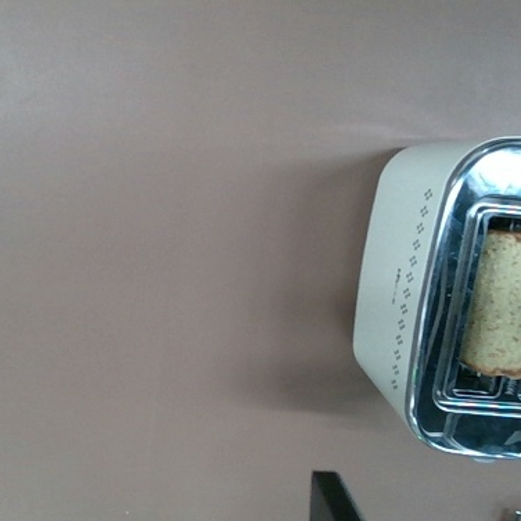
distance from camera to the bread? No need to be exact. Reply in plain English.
From the viewpoint of this photo, the bread is 38cm away.
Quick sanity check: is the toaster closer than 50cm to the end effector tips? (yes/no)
Yes
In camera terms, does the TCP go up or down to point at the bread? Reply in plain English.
In the wrist camera frame, the gripper points at the bread by going up.
